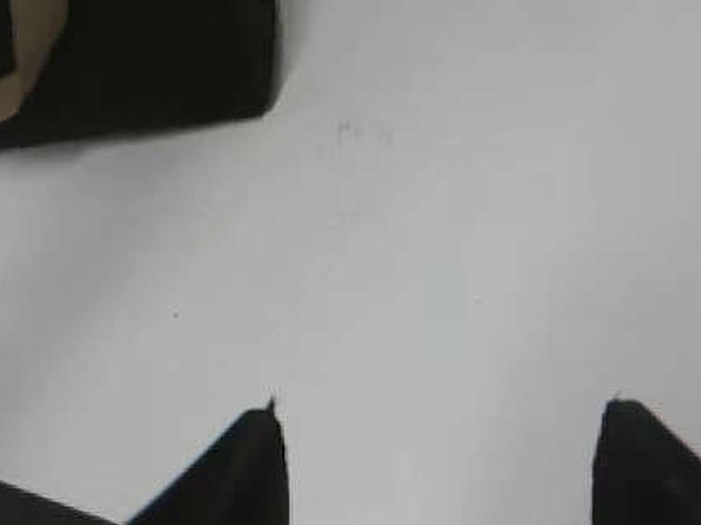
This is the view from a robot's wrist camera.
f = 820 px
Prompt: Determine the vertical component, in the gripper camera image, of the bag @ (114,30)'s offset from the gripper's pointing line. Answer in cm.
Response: up: 2.5

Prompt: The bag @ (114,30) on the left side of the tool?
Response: Yes

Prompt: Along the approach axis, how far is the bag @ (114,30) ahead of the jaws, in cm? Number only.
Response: 34.6

